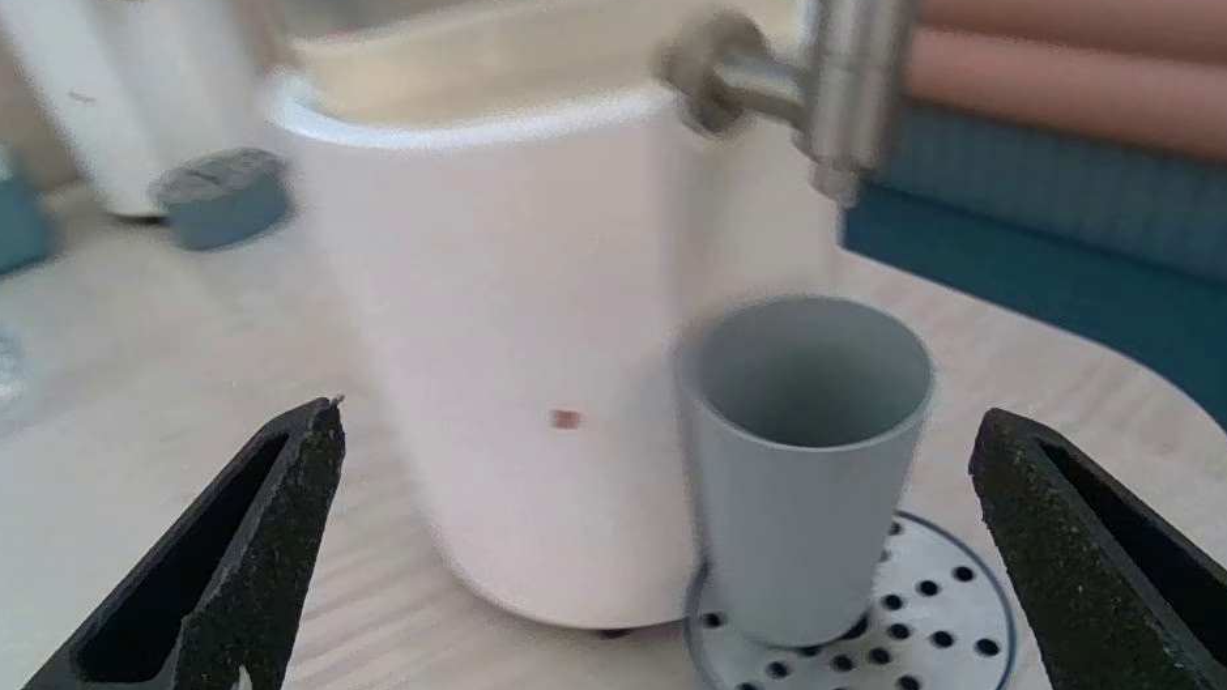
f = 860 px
Teleop here, how wide is the grey-blue cup so I can set the jaws (mm)? Reply in plain English.
Answer:
From the image, the width of the grey-blue cup is estimated at 69 millimeters.
How long is the grey-blue cup in actual size (mm)? Reply in plain English.
Answer:
The physical length of the grey-blue cup comes to roughly 127 millimeters.
Looking at this photo, what's the depth of the grey-blue cup (mm)? Reply in plain English.
Answer:
Seen from the camera, the grey-blue cup lies at a depth of 308 millimeters.
